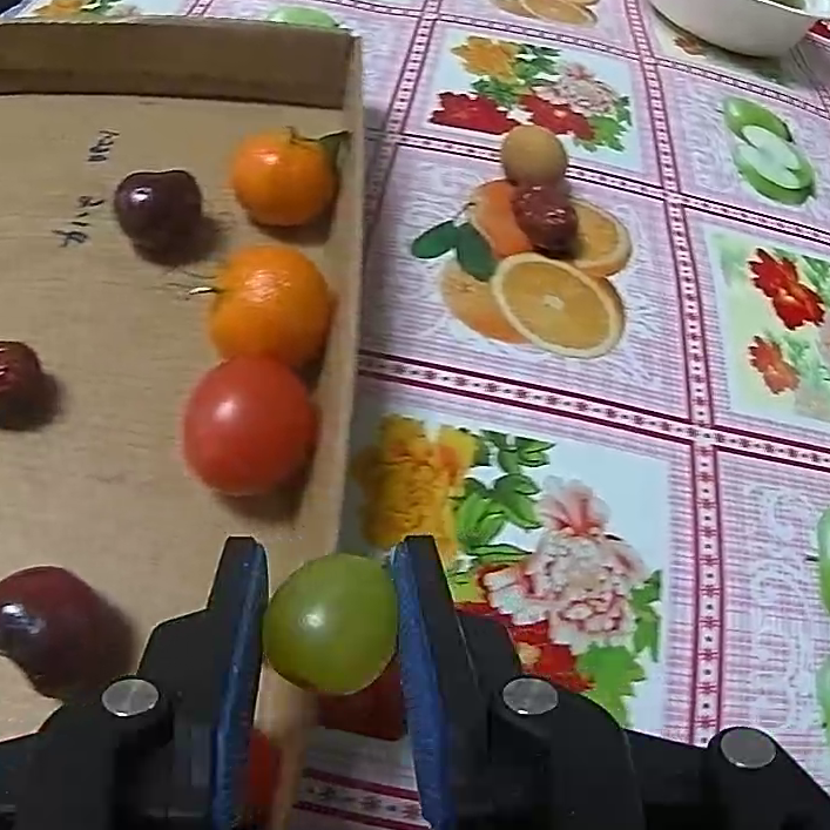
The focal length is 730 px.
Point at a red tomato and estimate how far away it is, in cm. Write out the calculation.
Location: (248, 431)
Edges: (249, 357), (249, 496)
Apparent size = 496 − 357 = 139 px
True size ≈ 3.4 cm
Distance = focal length × true size ÷ apparent size = 730 × 3.4 ÷ 139 = 17.9 cm
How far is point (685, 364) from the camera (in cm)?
22.1
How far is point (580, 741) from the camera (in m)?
0.070
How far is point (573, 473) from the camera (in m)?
0.195
